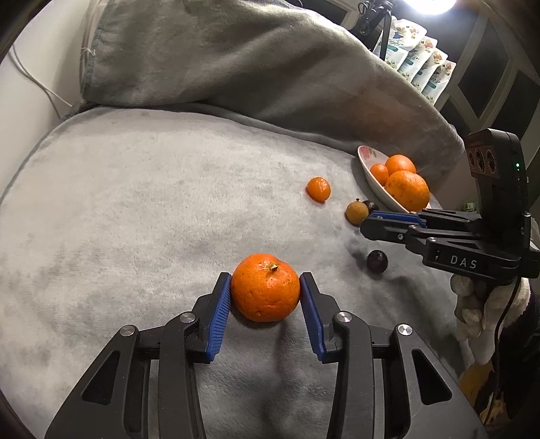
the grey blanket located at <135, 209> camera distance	138mm.
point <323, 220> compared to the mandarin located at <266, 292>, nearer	The mandarin located at <266, 292>.
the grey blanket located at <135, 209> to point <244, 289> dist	107mm.
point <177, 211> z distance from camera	152mm.
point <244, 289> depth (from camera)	101mm.
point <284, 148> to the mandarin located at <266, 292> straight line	220mm.
